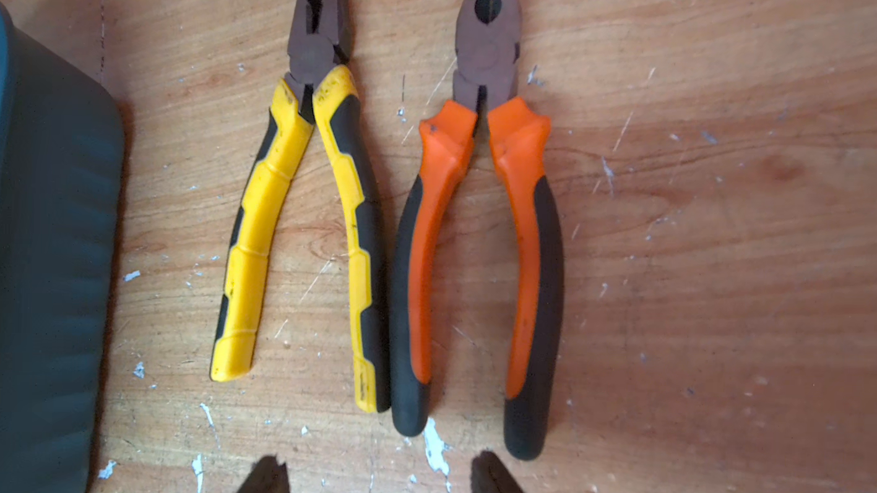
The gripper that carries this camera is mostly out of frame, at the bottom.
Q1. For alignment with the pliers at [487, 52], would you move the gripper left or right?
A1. Right

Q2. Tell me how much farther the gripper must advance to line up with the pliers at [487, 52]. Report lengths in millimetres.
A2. ~97 millimetres

